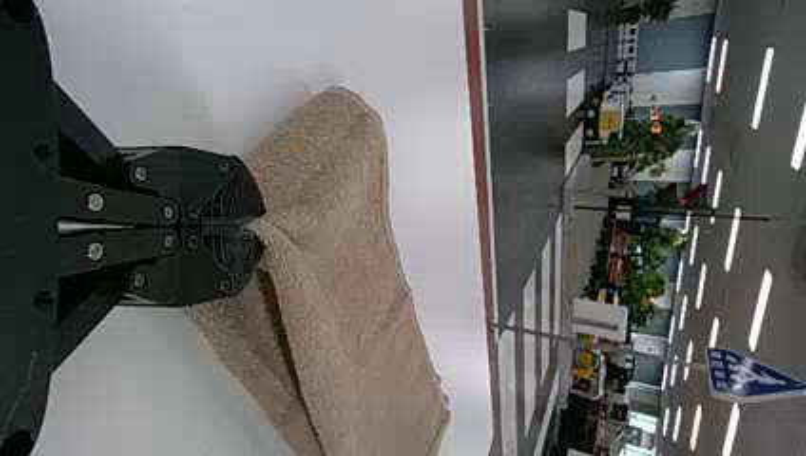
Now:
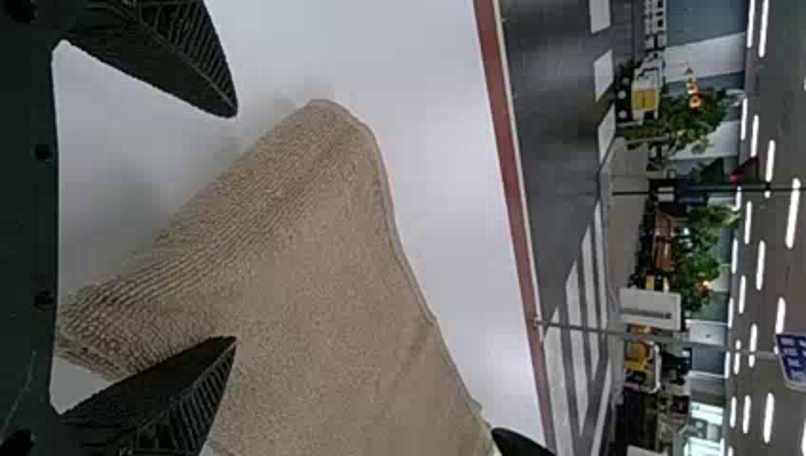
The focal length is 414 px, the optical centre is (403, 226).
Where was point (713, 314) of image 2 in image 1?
[656, 329]
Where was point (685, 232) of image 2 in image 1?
[637, 250]
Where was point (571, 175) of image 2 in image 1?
[537, 186]
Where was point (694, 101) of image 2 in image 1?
[655, 127]
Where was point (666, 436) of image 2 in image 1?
[604, 441]
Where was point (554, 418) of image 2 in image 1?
[502, 418]
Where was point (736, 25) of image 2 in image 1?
[698, 60]
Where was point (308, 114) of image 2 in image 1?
[329, 99]
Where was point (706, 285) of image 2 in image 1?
[652, 302]
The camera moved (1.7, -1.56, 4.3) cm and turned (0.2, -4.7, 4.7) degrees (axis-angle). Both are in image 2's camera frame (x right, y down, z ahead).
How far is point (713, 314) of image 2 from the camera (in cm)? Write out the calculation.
In image 1: (656, 329)
Lens distortion: small
Without the rotation = (656, 329) rotated by (-0.2, 4.7, -4.7) degrees = (714, 313)
Disparity in x = 714 - 713 = 1 px, too small to triangulate
Depth by eye ≈ 939.1 cm
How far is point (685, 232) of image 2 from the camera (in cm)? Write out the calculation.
In image 1: (637, 250)
Lens distortion: small
Without the rotation = (637, 250) rotated by (-0.2, 4.7, -4.7) degrees = (685, 231)
Disparity in y = 231 - 232 = -1 px, too small to triangulate
Depth by eye ≈ 980.8 cm
